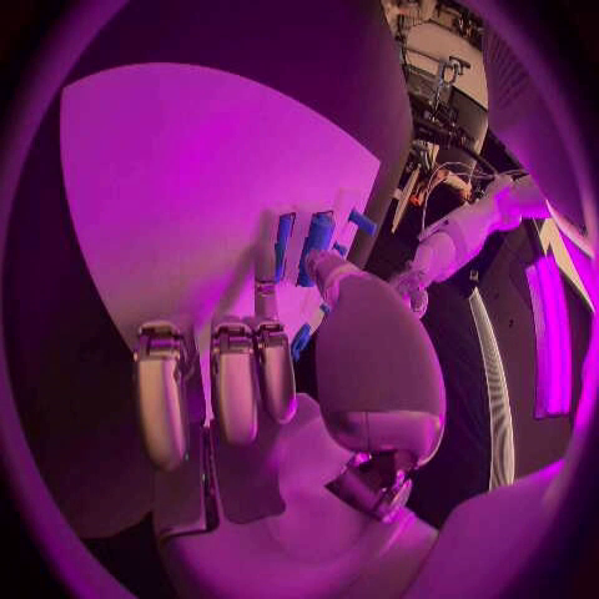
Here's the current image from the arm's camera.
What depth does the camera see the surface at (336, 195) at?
Around 19.3 cm.
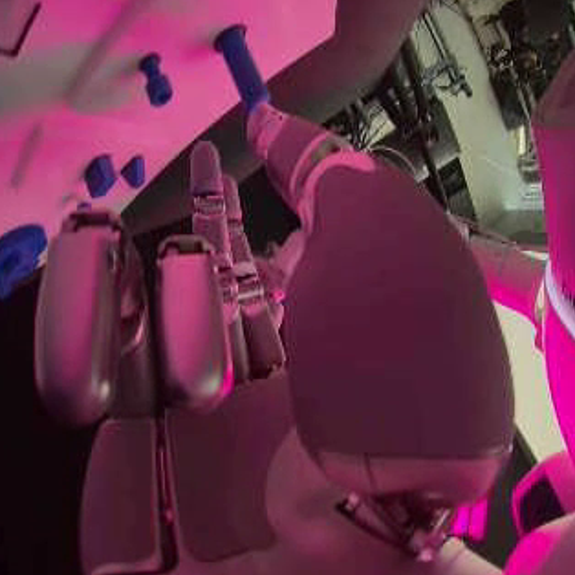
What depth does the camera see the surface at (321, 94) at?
Around 35.9 cm.
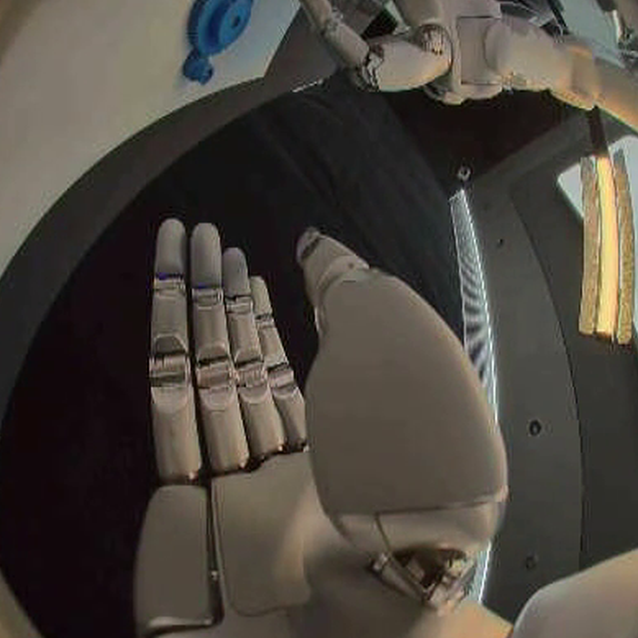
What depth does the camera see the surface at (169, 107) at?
Around 13.1 cm.
